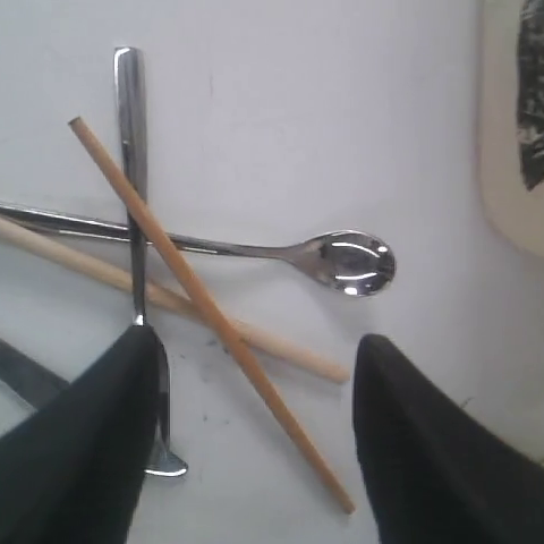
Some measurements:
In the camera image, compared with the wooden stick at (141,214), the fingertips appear lower.
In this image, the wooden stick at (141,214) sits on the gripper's left.
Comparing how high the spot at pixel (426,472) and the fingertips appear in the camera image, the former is lower.
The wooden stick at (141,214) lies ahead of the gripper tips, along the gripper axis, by 0.10 metres.
